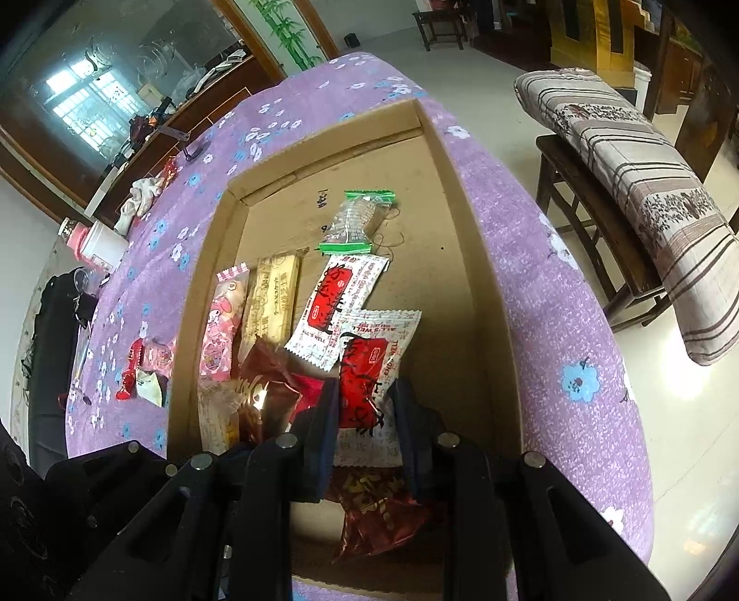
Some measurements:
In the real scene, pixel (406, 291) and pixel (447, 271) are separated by 26 mm, point to point.
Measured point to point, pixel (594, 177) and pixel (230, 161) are 681 mm apart.
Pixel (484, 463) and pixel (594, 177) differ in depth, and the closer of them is pixel (484, 463).
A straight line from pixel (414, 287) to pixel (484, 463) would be 107 mm long.
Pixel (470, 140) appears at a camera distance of 198 mm.
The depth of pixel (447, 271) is 153 mm.
